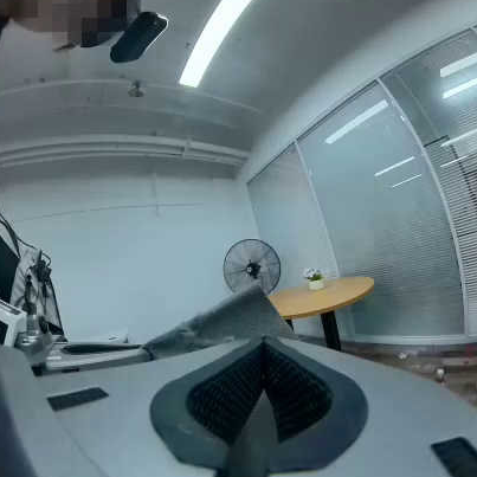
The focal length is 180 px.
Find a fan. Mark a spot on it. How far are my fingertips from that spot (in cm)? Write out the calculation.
Where the fingertips would meet: at (252, 332), depth ≈ 10.7 cm
Fan: at (251, 259), depth ≈ 231.9 cm
Forward = object depth − fingertip depth = 231.9 − 10.7 = 221.2 cm
Right of the fingertips ≈ -14.9 cm
Down from the fingertips ≈ 9.8 cm
Total distance = √(forward² + right² + down²) = √(221.2² + (-14.9)² + 9.8²) = 221.9 cm
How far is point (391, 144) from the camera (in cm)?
119.6
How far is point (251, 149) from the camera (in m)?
2.543
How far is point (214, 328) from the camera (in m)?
0.182
